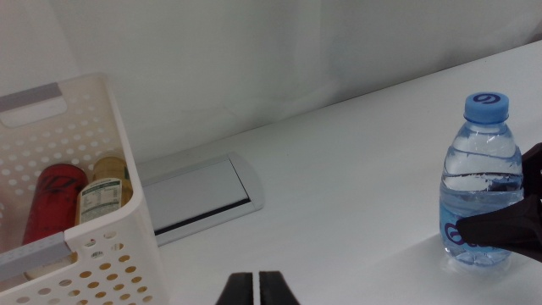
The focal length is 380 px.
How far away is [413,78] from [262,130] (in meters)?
0.295

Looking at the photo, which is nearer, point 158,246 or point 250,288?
point 250,288

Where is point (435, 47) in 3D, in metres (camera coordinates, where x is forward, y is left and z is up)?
(0.660, -0.282, 0.182)

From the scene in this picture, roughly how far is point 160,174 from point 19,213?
0.574 feet

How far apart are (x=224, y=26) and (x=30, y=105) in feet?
0.810

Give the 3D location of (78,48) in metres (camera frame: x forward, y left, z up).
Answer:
(0.444, 0.222, 0.122)

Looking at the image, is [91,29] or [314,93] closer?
[91,29]

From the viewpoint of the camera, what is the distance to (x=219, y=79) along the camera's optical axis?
537mm

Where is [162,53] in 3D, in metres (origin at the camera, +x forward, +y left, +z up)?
(0.487, 0.137, 0.127)

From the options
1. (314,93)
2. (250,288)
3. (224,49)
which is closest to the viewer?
(250,288)

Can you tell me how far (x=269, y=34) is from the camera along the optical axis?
52.1cm

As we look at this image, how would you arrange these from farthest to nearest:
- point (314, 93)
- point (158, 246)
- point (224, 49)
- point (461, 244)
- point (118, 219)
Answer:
point (314, 93) > point (224, 49) > point (158, 246) > point (461, 244) > point (118, 219)

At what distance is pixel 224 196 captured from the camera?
0.494 m

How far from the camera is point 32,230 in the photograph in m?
0.364

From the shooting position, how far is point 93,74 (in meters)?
0.457

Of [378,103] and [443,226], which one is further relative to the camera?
[378,103]

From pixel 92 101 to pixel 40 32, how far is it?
0.090 metres

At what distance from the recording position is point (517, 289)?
340mm

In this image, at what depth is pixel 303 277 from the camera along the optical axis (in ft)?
1.251

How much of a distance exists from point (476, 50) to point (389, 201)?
0.423m

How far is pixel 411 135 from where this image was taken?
1.724 ft

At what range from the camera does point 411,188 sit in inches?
17.95

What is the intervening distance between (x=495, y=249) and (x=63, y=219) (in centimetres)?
39.9
